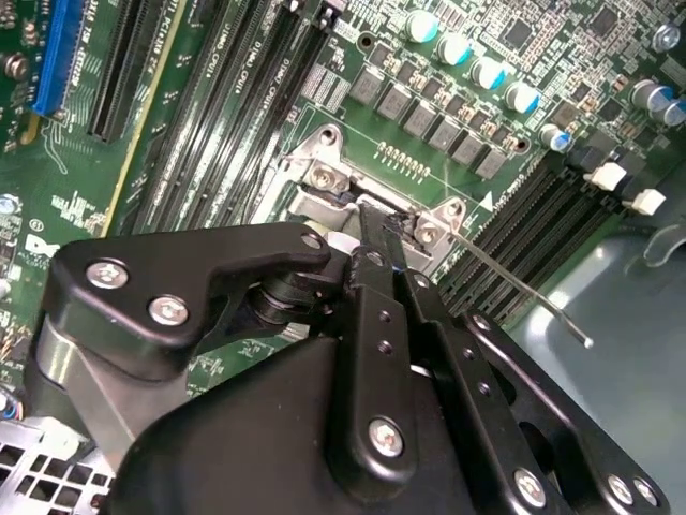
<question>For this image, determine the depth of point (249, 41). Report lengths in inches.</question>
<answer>Around 5 in.</answer>
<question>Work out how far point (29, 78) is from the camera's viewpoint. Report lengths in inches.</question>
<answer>Around 5 in.</answer>
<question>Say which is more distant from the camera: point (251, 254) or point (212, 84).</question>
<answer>Point (212, 84).</answer>
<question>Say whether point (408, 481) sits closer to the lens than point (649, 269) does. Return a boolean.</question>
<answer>True</answer>
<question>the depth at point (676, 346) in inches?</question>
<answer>Around 5 in.</answer>
